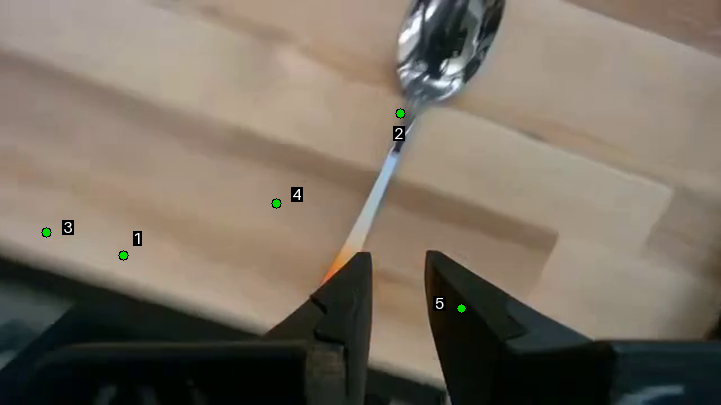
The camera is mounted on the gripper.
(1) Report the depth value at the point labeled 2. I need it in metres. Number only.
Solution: 0.159
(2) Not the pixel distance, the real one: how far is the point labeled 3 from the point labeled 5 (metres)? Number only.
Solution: 0.210
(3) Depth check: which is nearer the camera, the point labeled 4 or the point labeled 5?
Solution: point labeled 5
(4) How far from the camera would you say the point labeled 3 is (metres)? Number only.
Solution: 0.182
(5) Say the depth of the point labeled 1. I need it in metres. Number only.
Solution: 0.184
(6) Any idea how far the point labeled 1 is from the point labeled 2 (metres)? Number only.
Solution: 0.155
